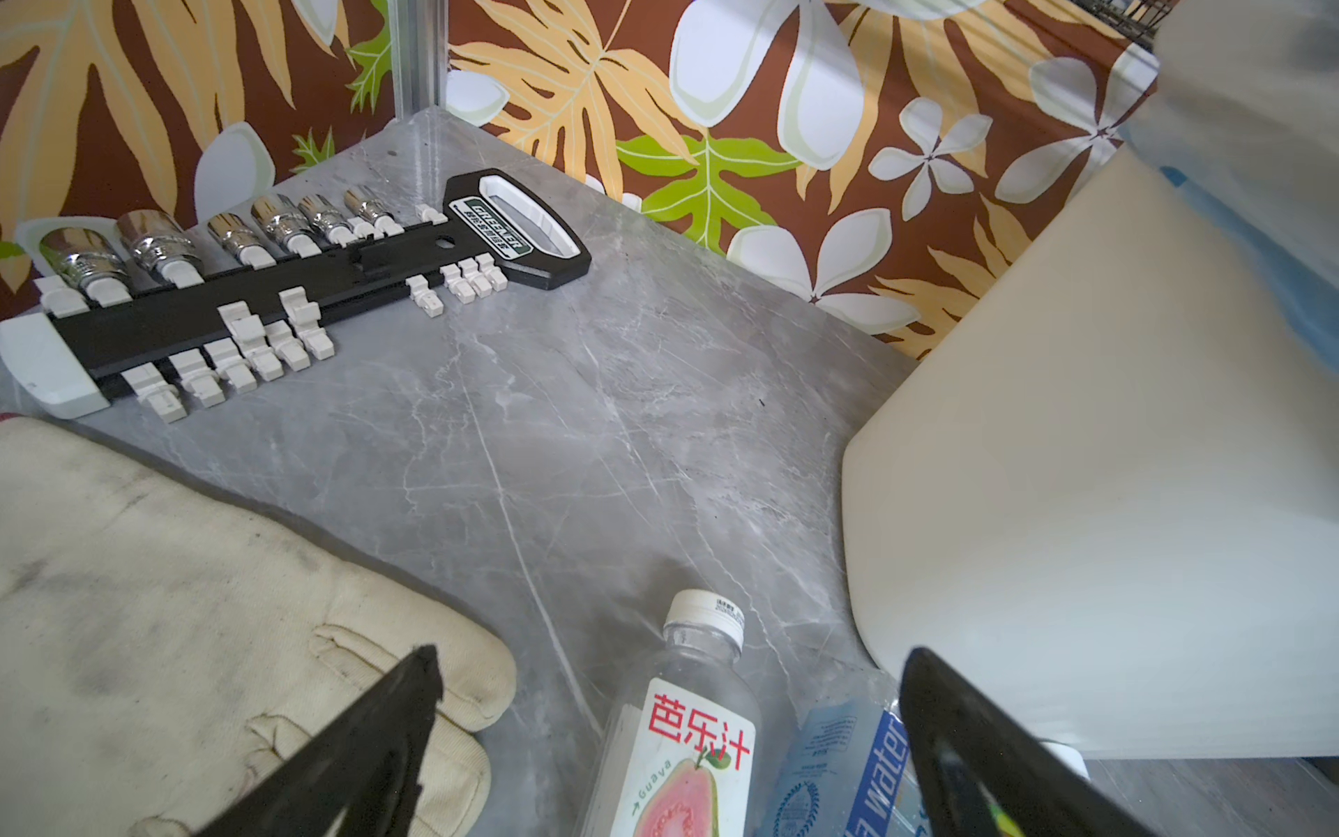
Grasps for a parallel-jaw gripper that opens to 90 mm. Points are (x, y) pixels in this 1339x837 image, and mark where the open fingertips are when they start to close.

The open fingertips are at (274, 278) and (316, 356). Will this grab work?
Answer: Yes

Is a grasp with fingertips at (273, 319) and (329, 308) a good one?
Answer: Yes

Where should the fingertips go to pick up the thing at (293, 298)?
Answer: [[282, 330], [317, 299]]

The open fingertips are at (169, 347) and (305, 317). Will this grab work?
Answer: No

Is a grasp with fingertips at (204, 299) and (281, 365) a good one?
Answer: Yes

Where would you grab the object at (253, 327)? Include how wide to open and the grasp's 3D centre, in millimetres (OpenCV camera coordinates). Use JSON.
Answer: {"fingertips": [[226, 297], [264, 364]], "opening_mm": 50, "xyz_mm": [-226, -42, 251]}

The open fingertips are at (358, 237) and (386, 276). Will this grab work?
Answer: Yes

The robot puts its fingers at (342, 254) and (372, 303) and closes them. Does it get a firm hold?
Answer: No

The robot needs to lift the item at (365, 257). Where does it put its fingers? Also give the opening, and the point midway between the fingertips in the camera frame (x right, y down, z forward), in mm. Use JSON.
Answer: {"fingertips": [[349, 228], [392, 286]], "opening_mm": 57, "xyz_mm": [-197, -98, 311]}

